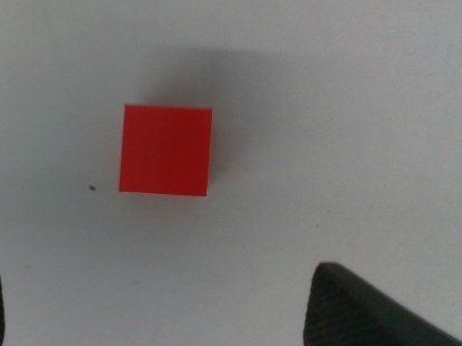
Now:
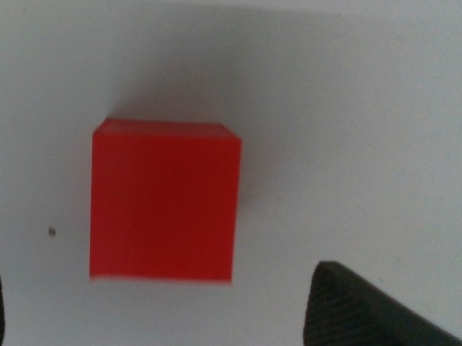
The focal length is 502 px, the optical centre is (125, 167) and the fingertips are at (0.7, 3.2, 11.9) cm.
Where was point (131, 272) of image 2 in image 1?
[145, 189]
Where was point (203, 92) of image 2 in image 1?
[194, 96]
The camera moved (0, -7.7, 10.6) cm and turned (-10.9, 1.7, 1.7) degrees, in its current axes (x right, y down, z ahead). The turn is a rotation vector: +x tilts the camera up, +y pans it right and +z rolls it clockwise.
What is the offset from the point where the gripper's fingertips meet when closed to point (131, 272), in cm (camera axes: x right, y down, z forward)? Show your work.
Match in image 1: (145, 189)
Lens distortion: small
Without the rotation = (145, 189) rotated by (10.9, -1.7, -1.7) degrees = (129, 93)
Parallax in y = 93 − 272 = -179 px
Pixels from centre = 93 − 167 = -74 px
Depth = (focal length × move down − pixels from centre × move ahead) ÷ parallax = (502 × (-7.7) − (-74) × 10.6) ÷ (-179) = (-3865.4 − (-784.4)) ÷ (-179) = -3081 ÷ (-179) = 17.2 cm
Right of the camera = (x − centre x) × depth ÷ focal length = (131 − 125) × 17.2 ÷ 502 = 0.2 cm
Down from the camera = (y − centre y) × depth ÷ focal length = (272 − 167) × 17.2 ÷ 502 = 3.6 cm
From the fingertips = (right, down, depth) − fingertips = (0.2, 3.6, 17.2) − (0.7, 3.2, 11.9) = (-0.5, 0.4, 5.3) cm
Would the fingertips close on that exact spot? no
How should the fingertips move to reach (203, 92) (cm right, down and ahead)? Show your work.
Match in image 1: (194, 96)
Lens distortion: small
Without the rotation = (194, 96) rotated by (10.9, -1.7, -1.7) degrees = (178, -7)
Parallax in y = -7 − 92 = -99 px
Pixels from centre = -7 − 167 = -174 px
Depth = (focal length × move down − pixels from centre × move ahead) ÷ parallax = (502 × (-7.7) − (-174) × 10.6) ÷ (-99) = (-3865.4 − (-1844.4)) ÷ (-99) = -2021 ÷ (-99) = 20.4 cm
Right of the camera = (x − centre x) × depth ÷ focal length = (203 − 125) × 20.4 ÷ 502 = 3.2 cm
Down from the camera = (y − centre y) × depth ÷ focal length = (92 − 167) × 20.4 ÷ 502 = -3.0 cm
From the fingertips = (right, down, depth) − fingertips = (3.2, -3.0, 20.4) − (0.7, 3.2, 11.9) = (2.5, -6.2, 8.5) cm
Would the fingertips close on that exact spot? no
